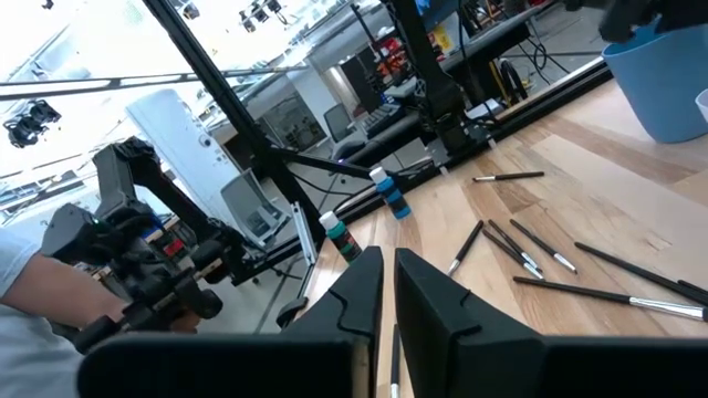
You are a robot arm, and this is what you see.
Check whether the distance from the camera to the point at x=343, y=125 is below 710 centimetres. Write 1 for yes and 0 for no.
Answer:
1
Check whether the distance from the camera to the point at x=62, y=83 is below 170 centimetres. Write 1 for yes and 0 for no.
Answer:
0
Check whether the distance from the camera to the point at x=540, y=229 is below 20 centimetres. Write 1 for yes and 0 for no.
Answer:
0
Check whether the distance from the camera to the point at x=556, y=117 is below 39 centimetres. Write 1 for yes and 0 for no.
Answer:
0
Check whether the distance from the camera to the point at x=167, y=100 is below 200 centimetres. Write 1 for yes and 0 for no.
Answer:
0
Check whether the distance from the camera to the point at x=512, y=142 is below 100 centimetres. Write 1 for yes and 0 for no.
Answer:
1
